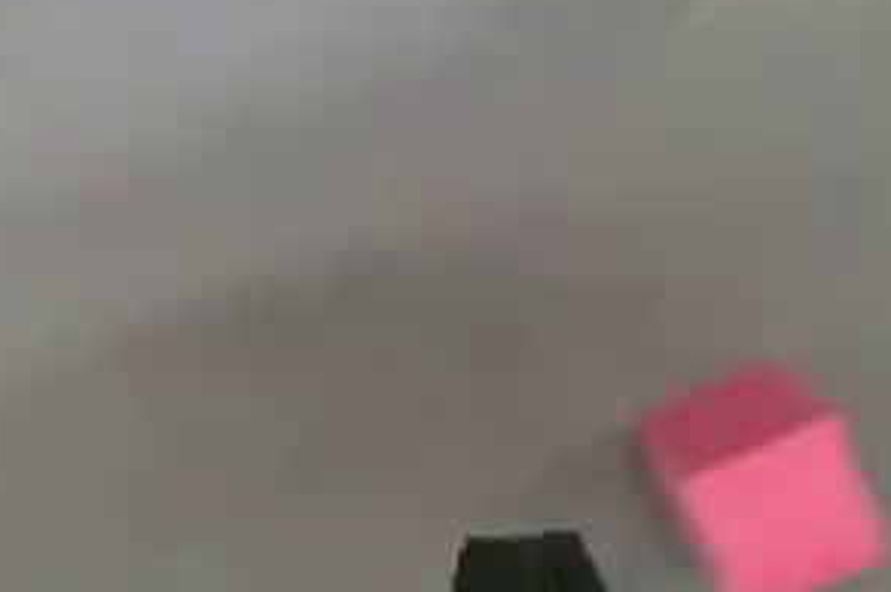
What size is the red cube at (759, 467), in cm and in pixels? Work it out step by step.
Actual span ≈ 8.2 cm
Edge pixels: (723, 381), (811, 589)
Span in pixels = √((811 - 723)² + (589 - 381)²) = 226 px
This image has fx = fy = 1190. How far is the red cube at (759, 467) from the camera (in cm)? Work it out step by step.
Depth = focal length · actual span / span in pixels = 1190 · 8.2 / 226 = 43.2 cm
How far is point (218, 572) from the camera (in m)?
0.49
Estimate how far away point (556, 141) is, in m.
0.46
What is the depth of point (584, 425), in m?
0.48
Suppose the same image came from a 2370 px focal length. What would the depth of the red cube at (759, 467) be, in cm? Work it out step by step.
Depth = focal length · actual span / span in pixels = 2370 · 8.2 / 226 = 86.0 cm
